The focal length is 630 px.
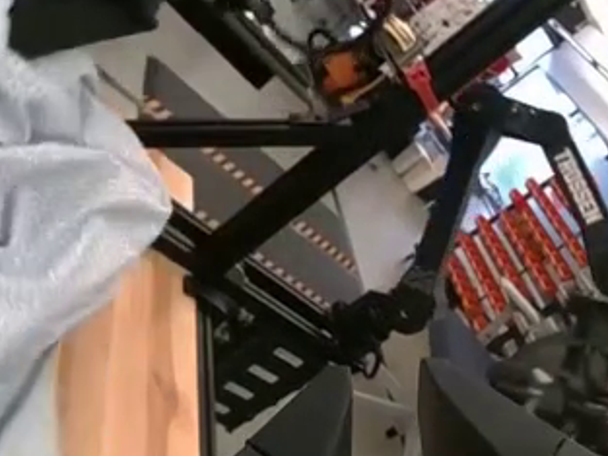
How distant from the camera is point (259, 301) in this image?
29.05 inches

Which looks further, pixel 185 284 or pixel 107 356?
pixel 185 284

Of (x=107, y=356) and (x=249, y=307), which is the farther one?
(x=249, y=307)

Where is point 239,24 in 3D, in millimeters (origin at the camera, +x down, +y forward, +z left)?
(-295, 946, 92)

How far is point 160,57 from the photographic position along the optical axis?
306.6 cm

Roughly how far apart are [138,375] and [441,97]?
1.212ft

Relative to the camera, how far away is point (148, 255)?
25.56 inches

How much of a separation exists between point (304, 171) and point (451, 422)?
0.563 metres

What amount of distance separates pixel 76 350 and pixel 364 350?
0.428 meters

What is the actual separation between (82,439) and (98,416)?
2.7 centimetres

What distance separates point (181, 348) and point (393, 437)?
2.133m

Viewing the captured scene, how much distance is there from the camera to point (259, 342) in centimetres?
76.8

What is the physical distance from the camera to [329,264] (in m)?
3.091

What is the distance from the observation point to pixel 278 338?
772mm

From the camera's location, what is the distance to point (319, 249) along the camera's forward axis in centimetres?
312.6

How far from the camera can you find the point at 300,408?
8.1 cm

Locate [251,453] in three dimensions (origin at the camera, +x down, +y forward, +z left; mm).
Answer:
(25, 68, 6)

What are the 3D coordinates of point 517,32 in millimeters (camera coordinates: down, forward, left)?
(-171, 558, -187)

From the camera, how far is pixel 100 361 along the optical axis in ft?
1.660

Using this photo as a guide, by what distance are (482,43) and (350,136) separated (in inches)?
5.67
